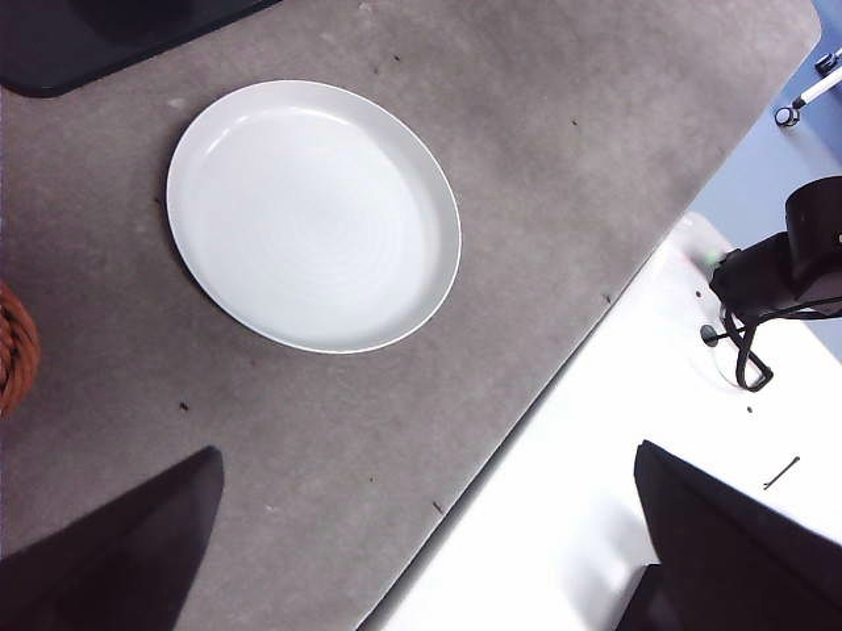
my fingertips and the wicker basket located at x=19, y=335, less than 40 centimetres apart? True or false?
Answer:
true
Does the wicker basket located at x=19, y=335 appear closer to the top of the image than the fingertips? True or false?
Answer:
True.
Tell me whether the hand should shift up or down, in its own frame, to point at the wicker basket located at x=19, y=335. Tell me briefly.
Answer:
Shift down.
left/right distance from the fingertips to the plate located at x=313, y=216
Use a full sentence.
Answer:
The side offset from the fingertips to the plate located at x=313, y=216 works out to 7.8 centimetres to the left.
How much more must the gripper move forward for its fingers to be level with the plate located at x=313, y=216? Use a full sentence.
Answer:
To be level with the plate located at x=313, y=216, the gripper must still advance 28.3 centimetres.
